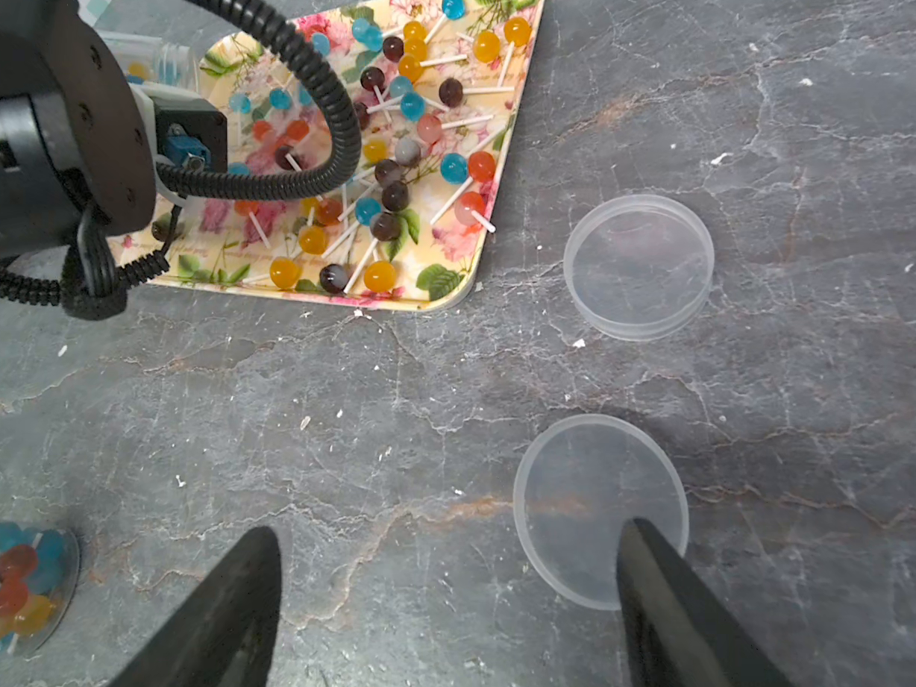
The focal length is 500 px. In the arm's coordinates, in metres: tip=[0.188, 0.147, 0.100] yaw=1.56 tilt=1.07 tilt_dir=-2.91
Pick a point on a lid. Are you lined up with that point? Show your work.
Lid: pixel (583, 505)
Going straight down, the gripper lands at: (554, 588)
Error right in the image: about 0.013 m
Error up in the image: about 0.023 m
Image right, in the arm's axes = (cos(yaw), sin(yaw)) = (cos(1.56), sin(1.56)) = (0.011, 1.000)
Image up, in the arm's axes = (-sin(yaw), cos(yaw)) = (-1.000, 0.011)
Move = error right * image right + error up * image up = 0.013 * (0.011, 1.000) + 0.023 * (-1.000, 0.011) = (-0.023, 0.013) m
New position = tip + move = (0.188, 0.147) + (-0.023, 0.013) = (0.165, 0.160) m
Distance to move = sqrt((-0.023)^2 + 0.013^2) = 0.026 m
Lined up (within 0.02 m)? 0.026 >= 0.02, so no
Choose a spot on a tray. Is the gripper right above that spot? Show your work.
Tray: pixel (221, 268)
Going straight down, the gripper lands at: (554, 588)
Error right in the image: about -0.187 m
Error up in the image: about 0.160 m
Image right, in the arm's axes = (cos(yaw), sin(yaw)) = (cos(1.56), sin(1.56)) = (0.011, 1.000)
Image up, in the arm's axes = (-sin(yaw), cos(yaw)) = (-1.000, 0.011)
Move = error right * image right + error up * image up = -0.187 * (0.011, 1.000) + 0.160 * (-1.000, 0.011) = (-0.162, -0.185) m
New position = tip + move = (0.188, 0.147) + (-0.162, -0.185) = (0.026, -0.038) m
Distance to move = sqrt((-0.162)^2 + (-0.185)^2) = 0.246 m
Lined up (within 0.02 m)? 0.246 >= 0.02, so no
